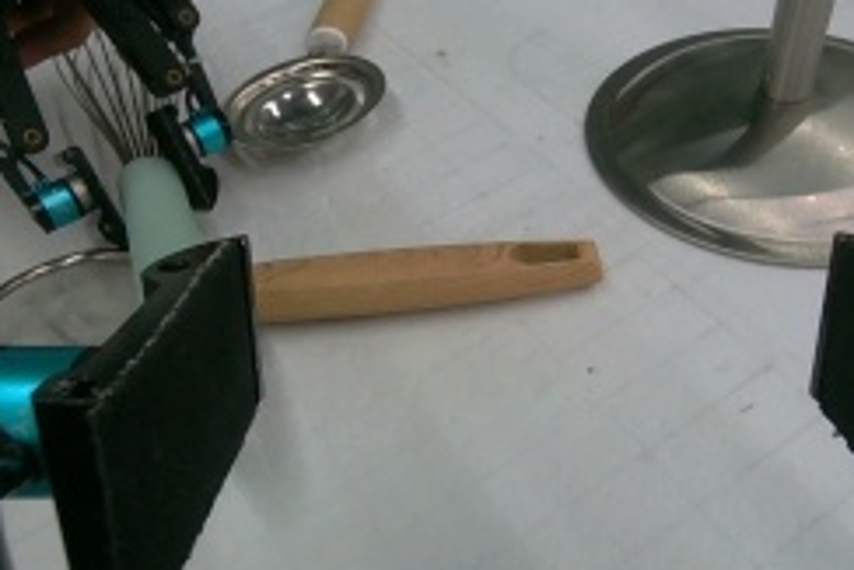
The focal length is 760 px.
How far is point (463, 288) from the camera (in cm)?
23.8
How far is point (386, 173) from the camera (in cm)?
30.5
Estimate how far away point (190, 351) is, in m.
0.082
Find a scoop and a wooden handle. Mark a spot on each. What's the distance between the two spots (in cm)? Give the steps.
Scoop: at (302, 103), depth ≈ 32.9 cm
Wooden handle: at (351, 285), depth ≈ 23.7 cm
Difference across the image ≈ 8.2 cm
Depth difference = 32.9 − 23.7 = 9.2 cm
Distance = √(difference across the image² + depth difference²) = √(8.2² + 9.2²) = 12.3 cm
